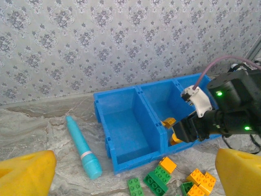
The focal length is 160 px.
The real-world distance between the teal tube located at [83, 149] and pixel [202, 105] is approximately 34.9 centimeters.
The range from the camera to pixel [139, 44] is 60.4 centimeters.
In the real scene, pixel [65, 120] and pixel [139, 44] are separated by 38.8 centimeters, point to point.
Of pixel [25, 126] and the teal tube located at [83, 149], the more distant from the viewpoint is pixel [25, 126].
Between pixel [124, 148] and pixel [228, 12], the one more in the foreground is pixel [124, 148].
